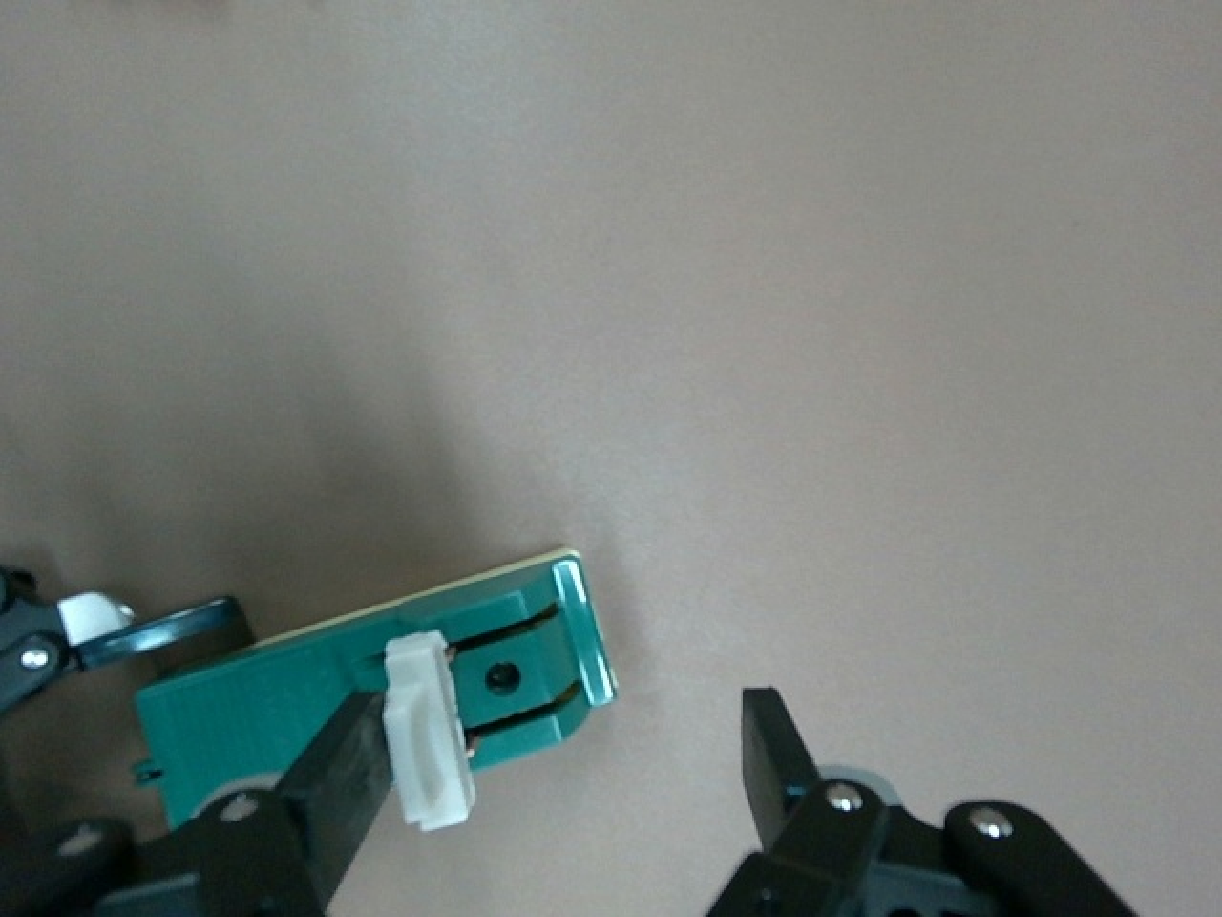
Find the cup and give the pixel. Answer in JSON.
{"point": null}
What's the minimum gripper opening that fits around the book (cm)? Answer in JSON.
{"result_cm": null}
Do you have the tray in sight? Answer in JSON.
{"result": false}
